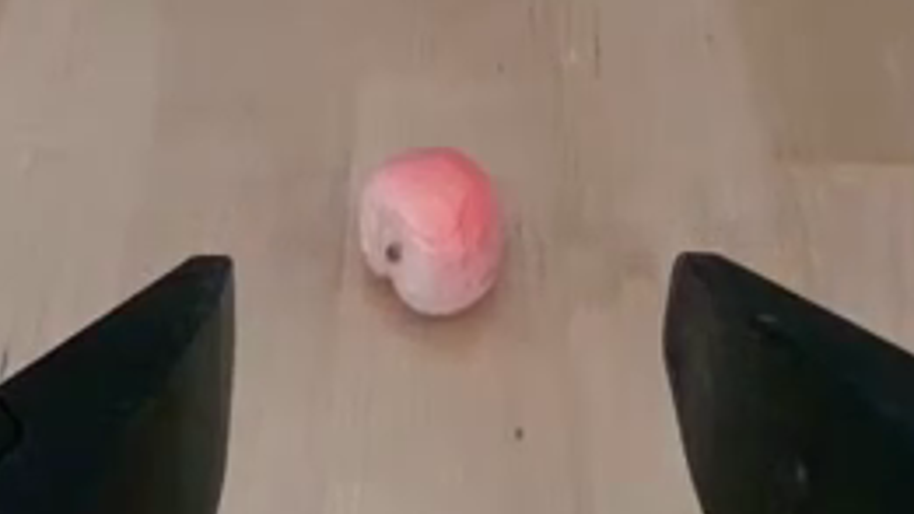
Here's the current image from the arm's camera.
**Question:** Please work out how wide the pink peach at (428, 236) is. In mm, please.
**Answer:** roughly 28 millimetres

